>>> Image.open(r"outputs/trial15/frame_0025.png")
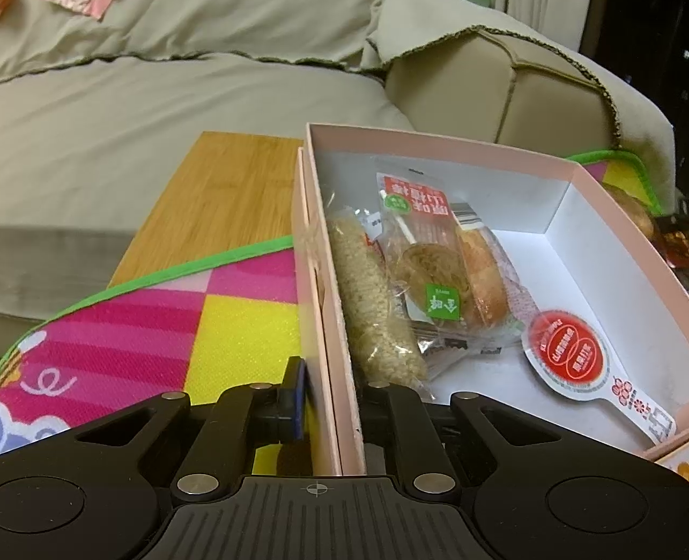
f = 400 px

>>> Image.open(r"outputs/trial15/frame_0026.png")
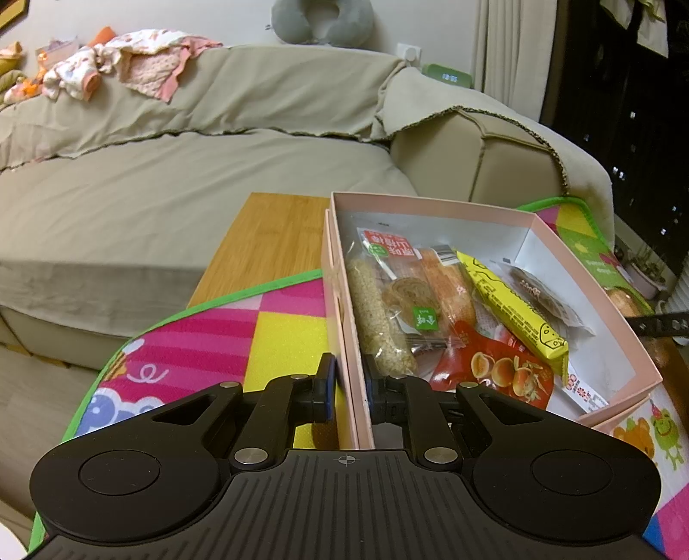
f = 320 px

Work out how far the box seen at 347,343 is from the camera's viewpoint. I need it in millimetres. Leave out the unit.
128
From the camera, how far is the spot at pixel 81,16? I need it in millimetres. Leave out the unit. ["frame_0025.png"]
616
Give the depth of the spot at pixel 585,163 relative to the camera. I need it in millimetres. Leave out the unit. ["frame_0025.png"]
360
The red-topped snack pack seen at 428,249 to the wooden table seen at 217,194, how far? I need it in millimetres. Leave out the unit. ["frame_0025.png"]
161
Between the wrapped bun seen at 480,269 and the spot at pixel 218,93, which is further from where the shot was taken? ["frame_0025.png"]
spot at pixel 218,93
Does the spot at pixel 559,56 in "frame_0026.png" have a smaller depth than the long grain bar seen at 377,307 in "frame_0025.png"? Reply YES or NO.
NO
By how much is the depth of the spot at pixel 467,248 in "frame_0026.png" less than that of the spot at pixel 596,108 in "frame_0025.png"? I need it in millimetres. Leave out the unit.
67
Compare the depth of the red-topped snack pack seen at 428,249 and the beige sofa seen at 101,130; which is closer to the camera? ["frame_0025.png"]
red-topped snack pack
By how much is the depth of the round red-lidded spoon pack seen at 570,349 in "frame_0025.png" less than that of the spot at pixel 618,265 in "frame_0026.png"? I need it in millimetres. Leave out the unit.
182
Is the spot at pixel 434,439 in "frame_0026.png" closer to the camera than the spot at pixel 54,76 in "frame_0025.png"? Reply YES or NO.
YES
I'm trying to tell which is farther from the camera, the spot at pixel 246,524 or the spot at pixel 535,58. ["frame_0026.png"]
spot at pixel 535,58
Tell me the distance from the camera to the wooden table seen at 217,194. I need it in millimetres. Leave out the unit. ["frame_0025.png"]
266
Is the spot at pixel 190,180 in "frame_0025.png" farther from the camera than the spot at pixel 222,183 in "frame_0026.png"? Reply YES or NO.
NO
